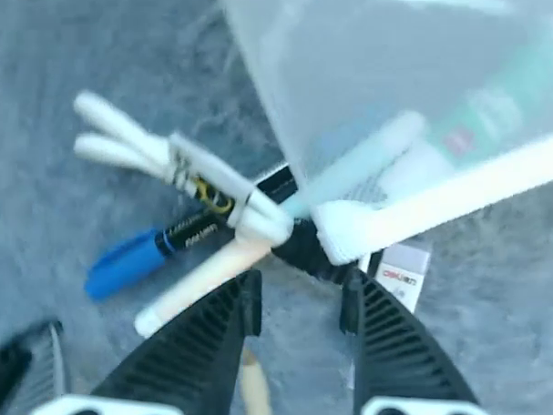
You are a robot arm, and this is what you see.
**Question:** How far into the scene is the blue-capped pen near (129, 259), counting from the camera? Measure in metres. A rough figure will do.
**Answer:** 0.17 metres.

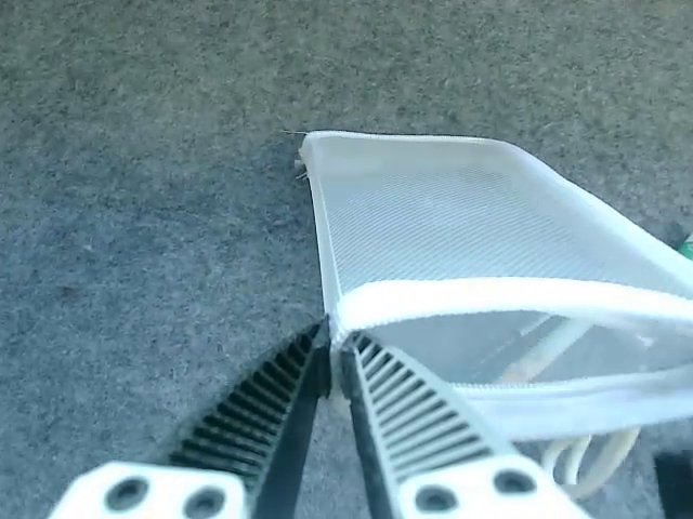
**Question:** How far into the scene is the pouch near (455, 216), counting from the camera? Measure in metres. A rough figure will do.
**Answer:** 0.22 metres.

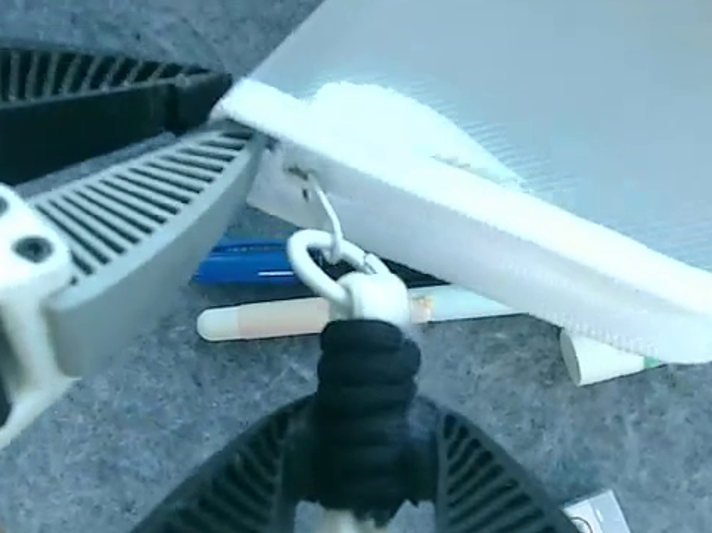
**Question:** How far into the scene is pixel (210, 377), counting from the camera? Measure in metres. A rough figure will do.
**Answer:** 0.23 metres.

